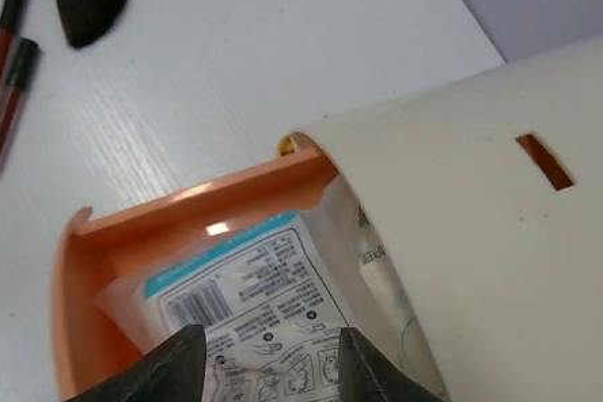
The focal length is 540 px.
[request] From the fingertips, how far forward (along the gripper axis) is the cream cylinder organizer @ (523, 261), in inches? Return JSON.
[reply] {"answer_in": 0.5}
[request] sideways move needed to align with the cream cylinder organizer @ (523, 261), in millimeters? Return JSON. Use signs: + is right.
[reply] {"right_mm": 69}
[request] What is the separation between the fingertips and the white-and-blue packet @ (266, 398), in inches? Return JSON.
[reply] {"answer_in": 0.9}
